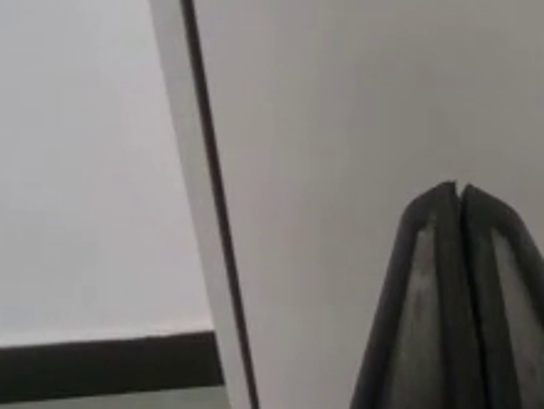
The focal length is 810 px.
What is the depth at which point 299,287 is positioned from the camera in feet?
0.875

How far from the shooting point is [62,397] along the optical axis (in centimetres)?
70.8

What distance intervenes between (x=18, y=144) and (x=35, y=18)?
9.4cm

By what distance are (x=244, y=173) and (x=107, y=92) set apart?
0.319 metres

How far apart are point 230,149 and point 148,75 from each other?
30.8 centimetres

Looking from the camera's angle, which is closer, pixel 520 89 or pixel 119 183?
pixel 520 89

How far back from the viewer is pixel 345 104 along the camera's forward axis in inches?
9.12

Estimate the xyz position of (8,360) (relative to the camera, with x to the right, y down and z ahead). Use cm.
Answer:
(-21.1, 12.8, 68.7)

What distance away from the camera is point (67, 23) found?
51.2 centimetres

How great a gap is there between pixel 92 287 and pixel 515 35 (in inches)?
19.07

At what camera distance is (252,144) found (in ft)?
0.780

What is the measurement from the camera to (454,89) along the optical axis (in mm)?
231

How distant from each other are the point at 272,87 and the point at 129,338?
0.485 m

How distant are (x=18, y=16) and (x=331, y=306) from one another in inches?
12.80

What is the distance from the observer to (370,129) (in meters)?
0.237

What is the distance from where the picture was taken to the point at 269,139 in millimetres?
237

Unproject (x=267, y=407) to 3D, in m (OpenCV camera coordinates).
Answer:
(-0.002, 0.076, 0.303)

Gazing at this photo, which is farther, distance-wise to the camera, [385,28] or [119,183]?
[119,183]

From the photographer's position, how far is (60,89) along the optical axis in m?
0.541

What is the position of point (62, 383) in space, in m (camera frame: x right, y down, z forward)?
(-0.172, 0.150, 0.700)
